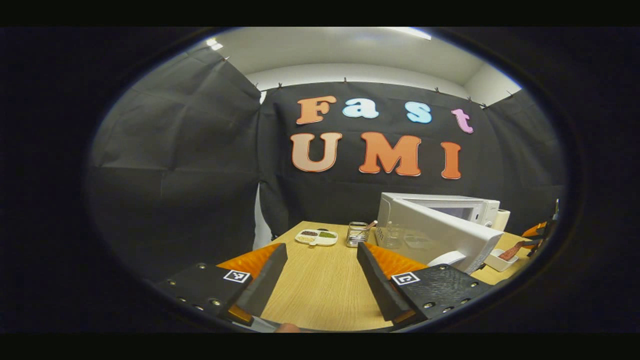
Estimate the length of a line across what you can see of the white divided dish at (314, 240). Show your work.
True span ≈ 16.6 cm
Edge pixels: (295, 236), (337, 239)
Apparent span = √((337 - 295)² + (239 - 236)²) = 42 px
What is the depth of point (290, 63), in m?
1.403
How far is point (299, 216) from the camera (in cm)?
103.0
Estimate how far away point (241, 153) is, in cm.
96.2
